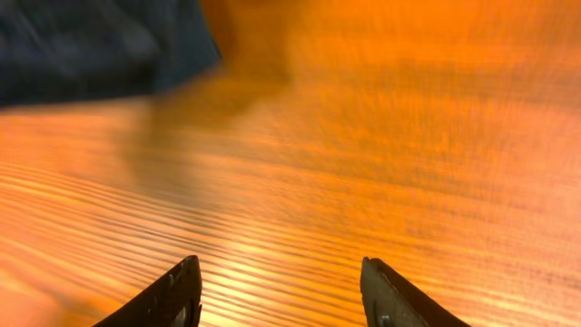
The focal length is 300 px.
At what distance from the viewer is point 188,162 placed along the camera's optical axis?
249 millimetres

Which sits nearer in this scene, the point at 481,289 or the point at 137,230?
the point at 481,289

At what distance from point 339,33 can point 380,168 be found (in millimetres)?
99

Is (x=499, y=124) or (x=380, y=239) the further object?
(x=380, y=239)

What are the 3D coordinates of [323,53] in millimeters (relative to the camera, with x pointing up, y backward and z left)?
(77, -208, -25)

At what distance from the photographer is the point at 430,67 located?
19.1 centimetres

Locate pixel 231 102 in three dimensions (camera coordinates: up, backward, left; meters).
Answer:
(0.047, -0.232, 0.044)

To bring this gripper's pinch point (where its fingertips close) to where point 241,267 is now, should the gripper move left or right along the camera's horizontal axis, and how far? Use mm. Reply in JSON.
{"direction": "left", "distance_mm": 38}

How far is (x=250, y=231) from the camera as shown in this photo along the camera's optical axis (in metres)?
0.240

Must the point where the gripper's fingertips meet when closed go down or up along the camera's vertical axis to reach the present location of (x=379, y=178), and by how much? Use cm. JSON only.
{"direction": "up", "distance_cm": 2.4}

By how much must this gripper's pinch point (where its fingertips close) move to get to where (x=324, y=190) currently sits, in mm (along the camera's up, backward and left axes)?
(14, -125, -27)

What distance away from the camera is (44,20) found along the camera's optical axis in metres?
0.272

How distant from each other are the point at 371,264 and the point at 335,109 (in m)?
0.141

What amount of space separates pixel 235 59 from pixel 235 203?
0.114 meters

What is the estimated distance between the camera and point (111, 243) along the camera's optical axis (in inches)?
11.14

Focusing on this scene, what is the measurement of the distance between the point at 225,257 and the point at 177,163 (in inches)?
3.56

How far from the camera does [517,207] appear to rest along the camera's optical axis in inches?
7.34

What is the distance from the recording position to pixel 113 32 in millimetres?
255

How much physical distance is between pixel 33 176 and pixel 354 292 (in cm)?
33.5

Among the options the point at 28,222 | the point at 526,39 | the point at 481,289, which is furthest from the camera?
the point at 28,222

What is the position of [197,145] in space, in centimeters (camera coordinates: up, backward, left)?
(1.4, -24.5, 7.5)

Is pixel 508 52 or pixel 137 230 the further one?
pixel 137 230

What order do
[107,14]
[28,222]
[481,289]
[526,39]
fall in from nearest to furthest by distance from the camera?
[526,39], [481,289], [107,14], [28,222]

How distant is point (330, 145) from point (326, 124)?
0.015 meters

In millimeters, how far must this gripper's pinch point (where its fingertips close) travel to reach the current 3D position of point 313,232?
133

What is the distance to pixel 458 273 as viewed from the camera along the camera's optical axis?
20.0cm

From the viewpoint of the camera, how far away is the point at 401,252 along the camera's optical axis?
20.9cm
